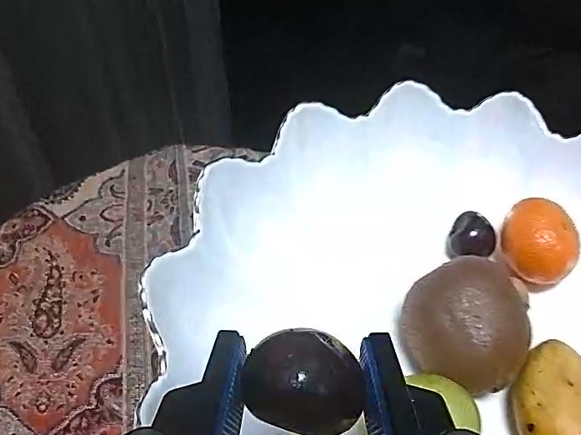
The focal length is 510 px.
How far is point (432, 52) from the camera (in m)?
0.420
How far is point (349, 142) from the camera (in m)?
0.275
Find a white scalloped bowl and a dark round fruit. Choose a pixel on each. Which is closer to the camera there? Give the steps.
White scalloped bowl: at (315, 235), depth ≈ 26.3 cm
Dark round fruit: at (301, 382), depth ≈ 10.6 cm
Depths: 10.6 < 26.3
Closer: dark round fruit
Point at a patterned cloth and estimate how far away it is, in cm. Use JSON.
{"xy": [27, 363], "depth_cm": 24.4}
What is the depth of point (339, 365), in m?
0.109
